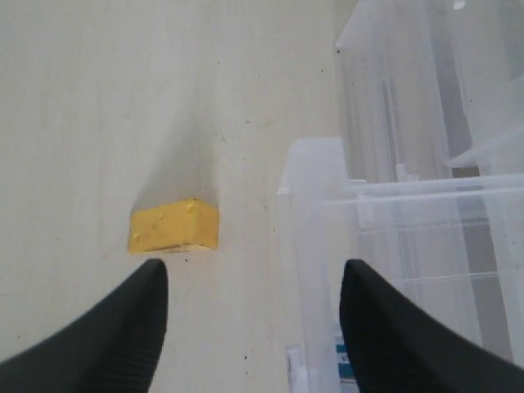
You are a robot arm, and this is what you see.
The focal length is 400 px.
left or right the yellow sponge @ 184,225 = left
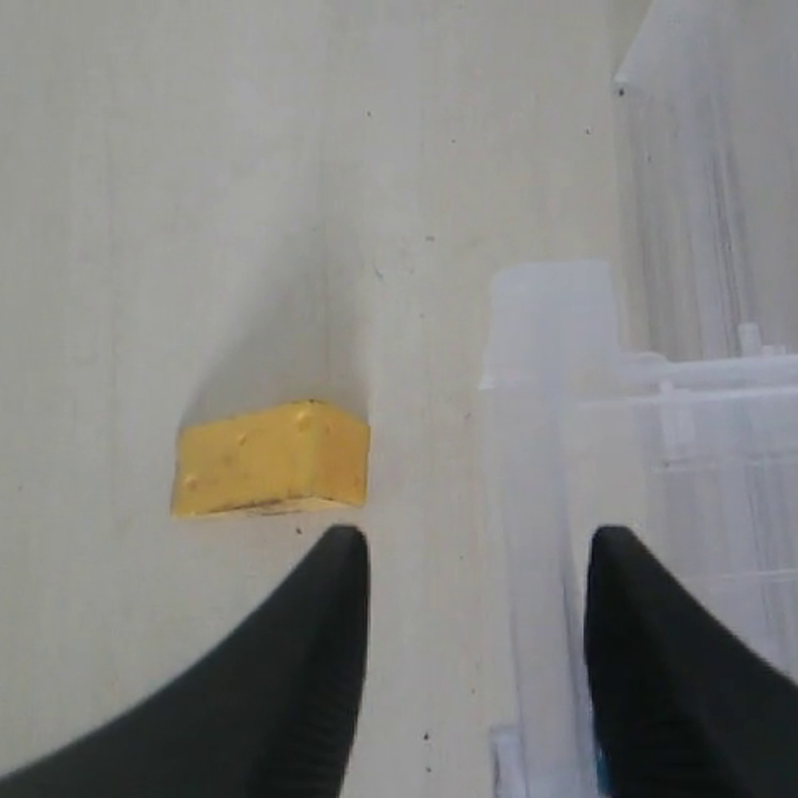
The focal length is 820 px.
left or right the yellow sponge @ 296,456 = left
